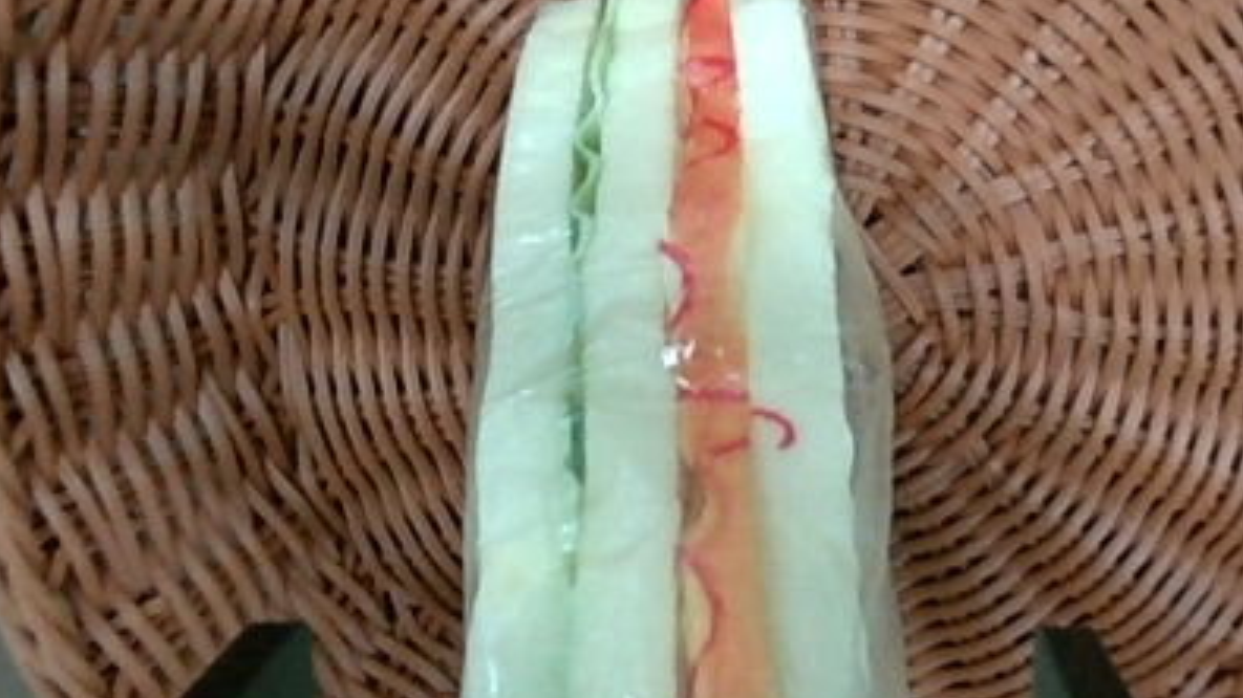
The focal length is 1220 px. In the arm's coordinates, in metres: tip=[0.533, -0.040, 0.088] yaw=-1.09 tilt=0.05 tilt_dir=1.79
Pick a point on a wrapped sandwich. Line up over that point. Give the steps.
Wrapped sandwich: at (681, 488)
Spot straight below the gripper: (682, 645)
Offset right in the image ≈ 0.002 m
Offset up in the image ≈ 0.026 m
Image right, in the arm's axes = (cos(yaw), sin(yaw)) = (cos(-1.09), sin(-1.09)) = (0.462, -0.887)
Image up, in the arm's axes = (-sin(yaw), cos(yaw)) = (0.887, 0.462)
Move = offset right × image right + offset up × image up = 0.002 × (0.462, -0.887) + 0.026 × (0.887, 0.462) = (0.024, 0.010) m
Target = tip + move = (0.533, -0.040) + (0.024, 0.010) = (0.557, -0.030) m
Length of the move = √(0.024² + 0.010²) = 0.026 m
Lined up to begin with (within 0.02 m)? 0.026 ≥ 0.02, so no
